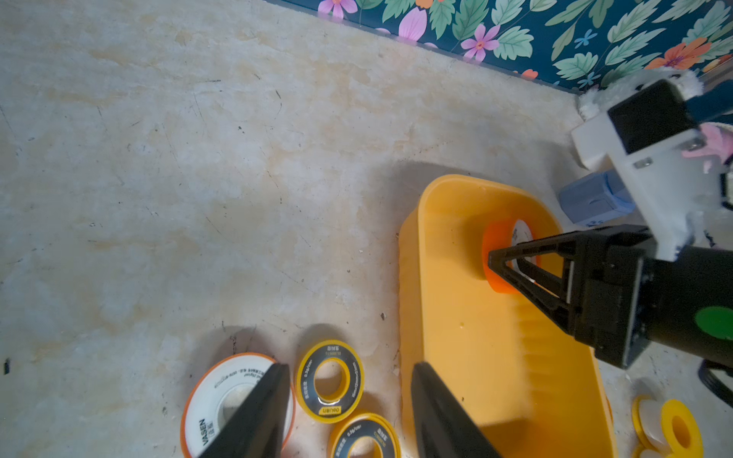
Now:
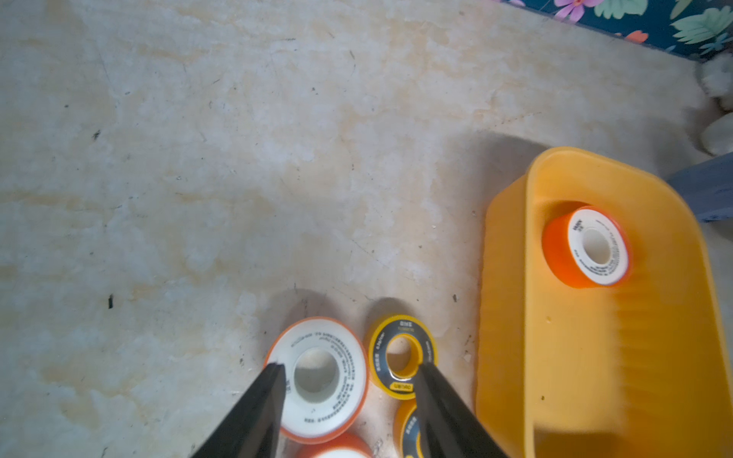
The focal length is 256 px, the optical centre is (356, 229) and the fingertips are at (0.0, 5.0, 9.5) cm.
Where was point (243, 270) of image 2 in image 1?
[166, 314]
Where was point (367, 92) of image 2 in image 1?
[294, 129]
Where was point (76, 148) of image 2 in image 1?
out of view
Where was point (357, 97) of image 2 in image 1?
[284, 134]
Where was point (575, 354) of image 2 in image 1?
[487, 352]
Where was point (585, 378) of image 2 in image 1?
[498, 373]
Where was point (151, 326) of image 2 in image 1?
[57, 387]
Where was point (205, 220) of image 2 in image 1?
[123, 266]
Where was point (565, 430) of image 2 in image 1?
[484, 423]
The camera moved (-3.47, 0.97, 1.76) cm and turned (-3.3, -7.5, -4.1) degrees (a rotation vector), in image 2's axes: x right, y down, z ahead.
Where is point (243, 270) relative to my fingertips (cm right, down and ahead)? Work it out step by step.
Same point in image 1: (166, 314)
Lens distortion: small
With the camera's turn undone = (166, 314) rotated by (3.3, 7.5, 4.1) degrees = (212, 280)
Disparity in x = 212 - 243 = -31 px
Pixels from centre = 212 - 356 = -144 px
Depth = (focal length * move right - pixels from centre * move ahead) / disparity = (256 * (-3.47) - (-144) * 1.76) / (-31) = (-888.32 - (-253.44)) / (-31) = -634.88 / (-31) = 20.5 cm
Right of the camera ≈ -9.1 cm
Down from the camera ≈ 3.1 cm
Offset = (right, down, depth) - fingertips = (-9.1, 3.1, 20.5) - (0.0, 5.0, 9.5) = (-9.1, -1.9, 11.0) cm
Between the fingers? no
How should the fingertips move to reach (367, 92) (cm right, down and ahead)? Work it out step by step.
Same point in image 1: (294, 129)
Lens distortion: small
With the camera's turn undone = (294, 129) rotated by (3.3, 7.5, 4.1) degrees = (335, 111)
Disparity in x = 335 - 367 = -32 px
Pixels from centre = 335 - 356 = -21 px
Depth = (focal length * move right - pixels from centre * move ahead) / disparity = (256 * (-3.47) - (-21) * 1.76) / (-32) = (-888.32 - (-36.96)) / (-32) = -851.36 / (-32) = 26.6 cm
Right of the camera ≈ 1.2 cm
Down from the camera ≈ -13.3 cm
Offset = (right, down, depth) - fingertips = (1.2, -13.3, 26.6) - (0.0, 5.0, 9.5) = (1.2, -18.3, 17.1) cm
Between the fingers? no
